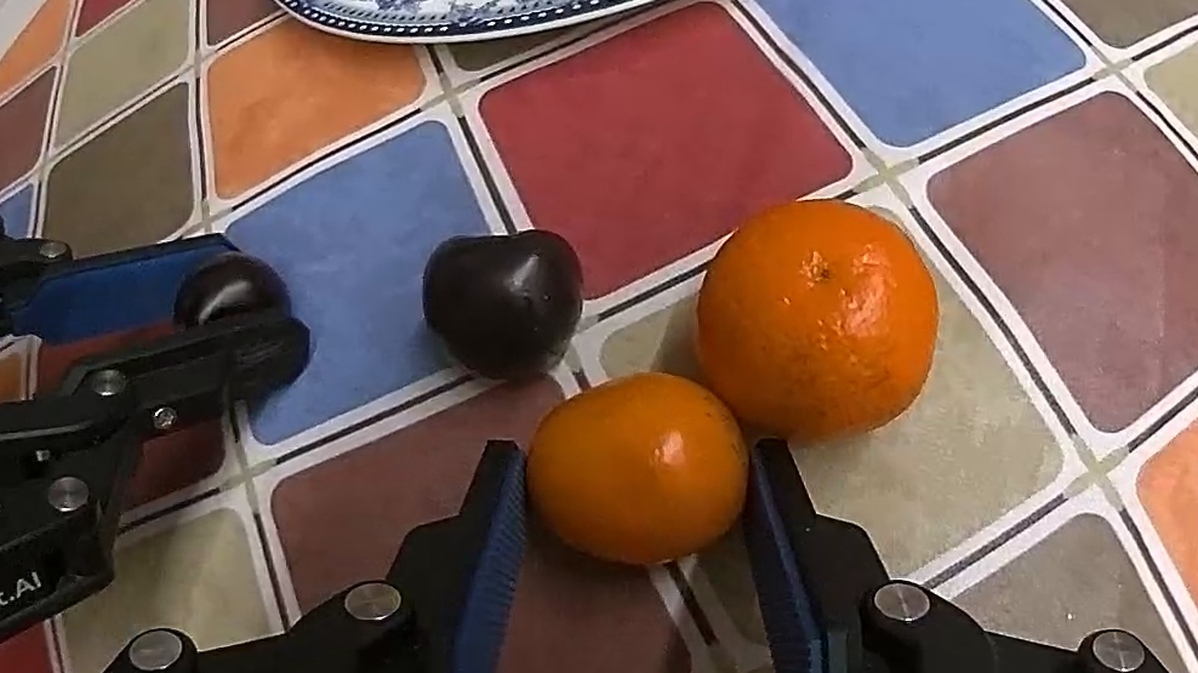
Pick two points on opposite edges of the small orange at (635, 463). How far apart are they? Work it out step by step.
Actual span: about 3.0 cm
Opposite edges: (618, 378), (655, 562)
Span in the image = sqrt((655 - 618)^2 + (562 - 378)^2) = 188 px
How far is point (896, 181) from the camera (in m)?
0.154
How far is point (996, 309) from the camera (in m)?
0.137
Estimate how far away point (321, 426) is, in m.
0.147
